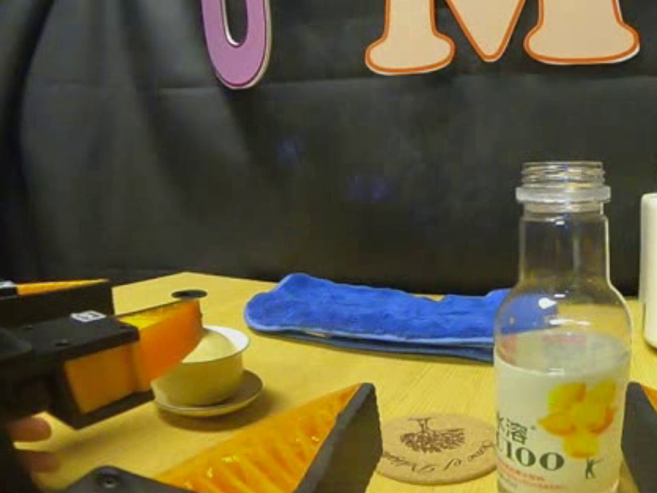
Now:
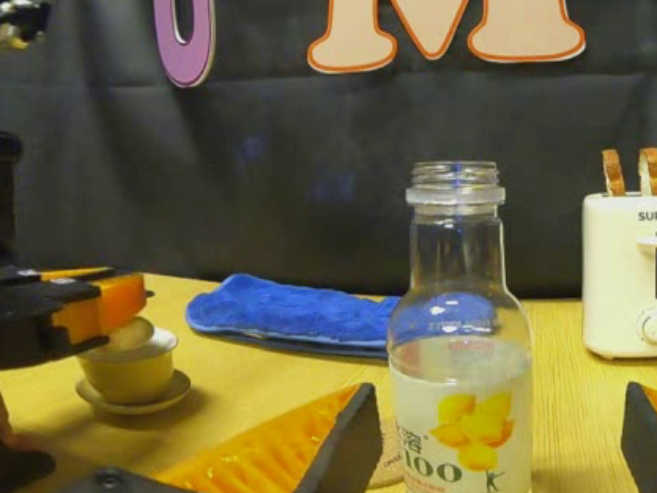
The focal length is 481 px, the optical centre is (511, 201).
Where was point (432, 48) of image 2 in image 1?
[489, 50]
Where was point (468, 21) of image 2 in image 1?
[524, 23]
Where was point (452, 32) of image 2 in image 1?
[509, 34]
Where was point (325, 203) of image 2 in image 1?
[385, 204]
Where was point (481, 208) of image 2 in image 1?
[586, 206]
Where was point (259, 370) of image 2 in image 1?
[323, 370]
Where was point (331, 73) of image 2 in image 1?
[390, 74]
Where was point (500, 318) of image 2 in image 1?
[600, 312]
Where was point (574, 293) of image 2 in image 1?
[633, 291]
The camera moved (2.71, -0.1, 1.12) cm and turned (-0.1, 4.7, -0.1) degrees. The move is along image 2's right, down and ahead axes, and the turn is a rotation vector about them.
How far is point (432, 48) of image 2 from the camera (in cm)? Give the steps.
Match in image 1: (489, 50)
Lens distortion: too large to triangulate
Estimated depth ~ 57.0 cm
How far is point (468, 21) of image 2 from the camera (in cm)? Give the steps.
Match in image 1: (524, 23)
Lens distortion: too large to triangulate
Estimated depth ~ 56.2 cm
